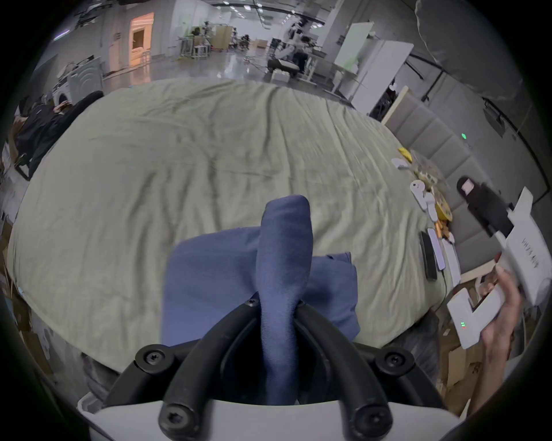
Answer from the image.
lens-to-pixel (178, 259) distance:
7.7 inches.
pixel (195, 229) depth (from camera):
9.1 inches.
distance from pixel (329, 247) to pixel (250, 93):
26.4 inches.
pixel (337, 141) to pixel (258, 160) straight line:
12.7 inches.
